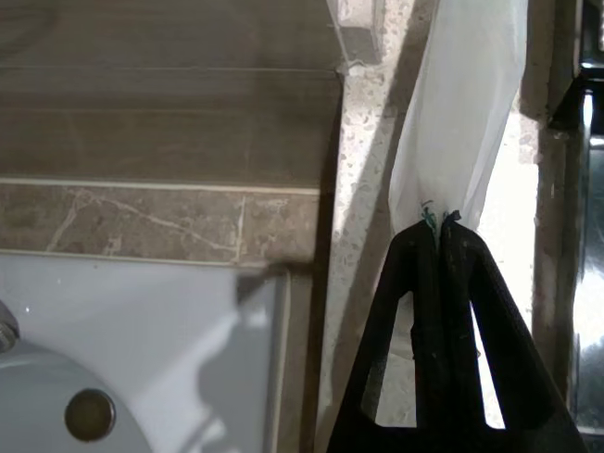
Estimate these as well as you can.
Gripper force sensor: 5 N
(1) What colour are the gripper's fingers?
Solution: The gripper's fingers are black.
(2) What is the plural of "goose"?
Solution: The plural of "goose" is "geese".
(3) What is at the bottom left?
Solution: It is a white sink basin with a round drain.
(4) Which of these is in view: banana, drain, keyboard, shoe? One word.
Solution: Drain
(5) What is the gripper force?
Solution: The gripper force is 5 N.
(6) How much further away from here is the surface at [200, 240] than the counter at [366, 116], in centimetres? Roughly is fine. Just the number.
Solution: 38
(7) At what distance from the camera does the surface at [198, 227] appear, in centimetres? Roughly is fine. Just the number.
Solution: 74
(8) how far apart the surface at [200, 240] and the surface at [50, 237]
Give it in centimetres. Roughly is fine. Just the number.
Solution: 19
